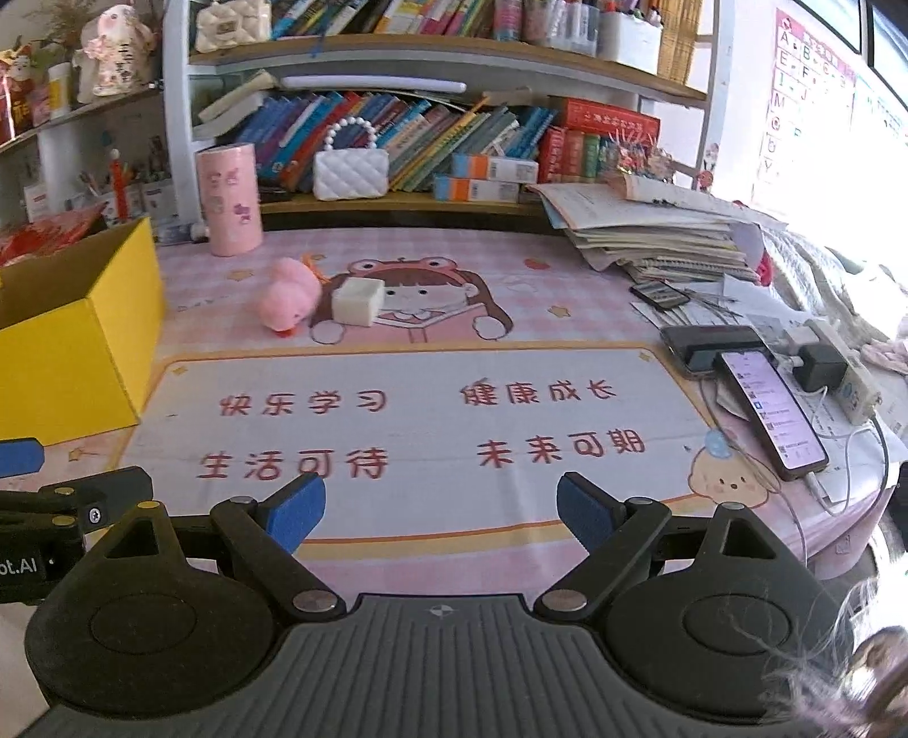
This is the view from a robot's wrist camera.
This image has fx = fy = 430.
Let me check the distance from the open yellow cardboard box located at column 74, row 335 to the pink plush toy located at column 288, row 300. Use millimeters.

I get 202 millimeters.

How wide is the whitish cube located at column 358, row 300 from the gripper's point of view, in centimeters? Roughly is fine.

My estimate is 5 centimeters.

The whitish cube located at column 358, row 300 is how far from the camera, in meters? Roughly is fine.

Depth: 0.40 meters.

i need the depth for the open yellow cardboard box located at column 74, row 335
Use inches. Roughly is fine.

That's 9 inches.

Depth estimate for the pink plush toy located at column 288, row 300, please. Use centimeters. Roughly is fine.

38 centimeters.

